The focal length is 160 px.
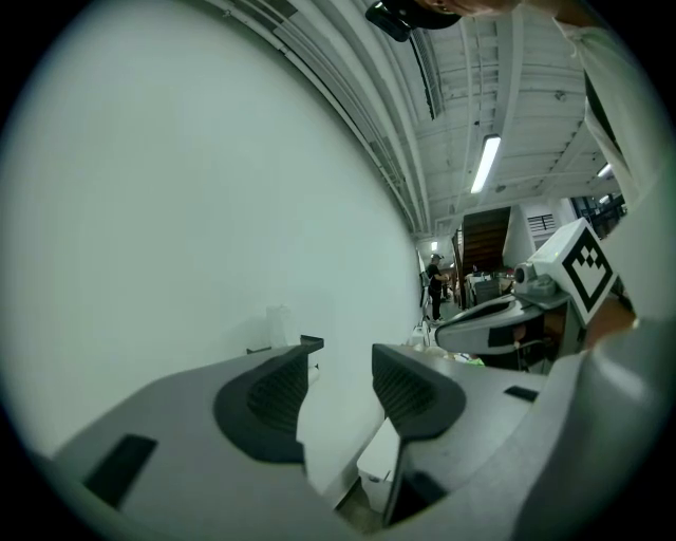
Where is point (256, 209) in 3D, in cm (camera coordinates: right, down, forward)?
(-20.8, -15.0, 36.0)

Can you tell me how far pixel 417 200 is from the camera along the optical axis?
80.70 inches

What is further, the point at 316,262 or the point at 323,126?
the point at 323,126

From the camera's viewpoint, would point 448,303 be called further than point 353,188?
Yes

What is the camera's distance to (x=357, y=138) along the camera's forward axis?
1.256m

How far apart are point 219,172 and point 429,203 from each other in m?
3.240

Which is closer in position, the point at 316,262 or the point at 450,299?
the point at 316,262

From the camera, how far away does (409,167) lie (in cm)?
153.0

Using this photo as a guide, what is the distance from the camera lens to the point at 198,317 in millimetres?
224

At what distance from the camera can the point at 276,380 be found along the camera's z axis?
78mm

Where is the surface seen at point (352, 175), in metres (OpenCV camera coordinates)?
(0.088, -0.620, 0.965)

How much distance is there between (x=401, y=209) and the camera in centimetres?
257.0

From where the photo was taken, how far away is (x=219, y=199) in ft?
0.914

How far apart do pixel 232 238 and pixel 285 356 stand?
309 mm

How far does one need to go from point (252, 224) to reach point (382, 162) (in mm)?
1676

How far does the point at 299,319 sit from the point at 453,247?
5.021m

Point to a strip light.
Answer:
(486, 163)

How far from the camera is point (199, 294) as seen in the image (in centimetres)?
23.2
